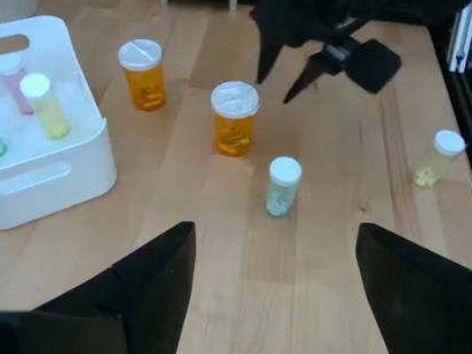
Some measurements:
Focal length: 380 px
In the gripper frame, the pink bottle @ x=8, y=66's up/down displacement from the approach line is 0.036 m up.
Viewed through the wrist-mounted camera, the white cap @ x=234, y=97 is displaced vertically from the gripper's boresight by 0.008 m up.
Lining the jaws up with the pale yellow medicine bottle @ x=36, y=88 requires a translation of 0.202 m left and 0.018 m up.
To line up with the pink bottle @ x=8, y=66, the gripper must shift left.
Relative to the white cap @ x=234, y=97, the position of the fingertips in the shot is lower.
